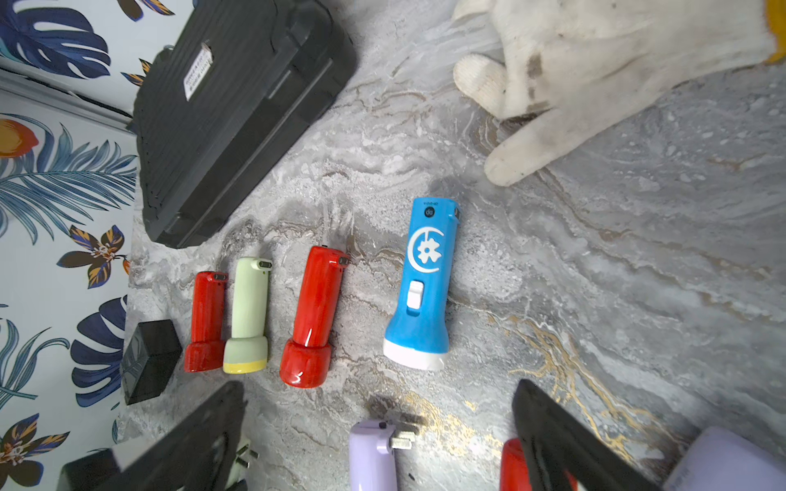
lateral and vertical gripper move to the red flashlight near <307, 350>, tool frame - Left: 0.070 m / down: 0.111 m
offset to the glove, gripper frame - Right: 0.133 m / up: 0.107 m / forward: 0.139 m
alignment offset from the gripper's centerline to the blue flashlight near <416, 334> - Right: 0.023 m / down: 0.052 m
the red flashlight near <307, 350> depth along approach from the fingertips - 0.123 m
